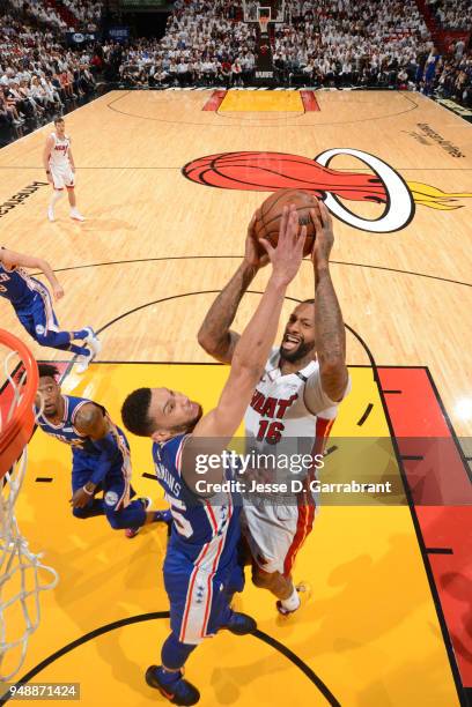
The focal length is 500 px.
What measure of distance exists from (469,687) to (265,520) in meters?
1.39

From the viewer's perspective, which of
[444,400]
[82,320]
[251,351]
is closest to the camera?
[251,351]

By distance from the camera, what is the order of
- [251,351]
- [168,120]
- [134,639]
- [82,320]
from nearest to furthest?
[251,351] < [134,639] < [82,320] < [168,120]

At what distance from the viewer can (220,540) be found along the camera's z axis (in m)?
2.21

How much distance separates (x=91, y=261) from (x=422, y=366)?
14.9 feet

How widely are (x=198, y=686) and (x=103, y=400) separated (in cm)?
252

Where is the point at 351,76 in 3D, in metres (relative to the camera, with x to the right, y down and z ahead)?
(4.54, -10.92, 19.66)

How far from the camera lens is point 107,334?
5418 mm

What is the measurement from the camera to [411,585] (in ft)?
9.92

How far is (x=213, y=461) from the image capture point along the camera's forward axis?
1.78 metres

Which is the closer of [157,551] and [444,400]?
[157,551]

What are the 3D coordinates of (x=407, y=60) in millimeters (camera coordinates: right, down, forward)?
(6540, -11165, 18984)

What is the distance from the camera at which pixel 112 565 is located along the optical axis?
317 cm

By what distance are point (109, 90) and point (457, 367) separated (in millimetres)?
19538

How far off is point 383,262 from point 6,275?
4.71m

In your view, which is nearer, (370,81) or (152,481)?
(152,481)

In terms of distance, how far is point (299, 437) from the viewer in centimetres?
240

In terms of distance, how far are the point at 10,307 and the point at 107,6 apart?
25067 millimetres

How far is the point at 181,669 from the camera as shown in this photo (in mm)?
2469

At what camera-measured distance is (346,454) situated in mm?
3895

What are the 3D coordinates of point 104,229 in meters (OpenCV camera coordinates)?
(-2.06, -1.95, 7.82)

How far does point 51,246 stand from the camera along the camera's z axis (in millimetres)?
7270

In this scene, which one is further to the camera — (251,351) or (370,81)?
(370,81)
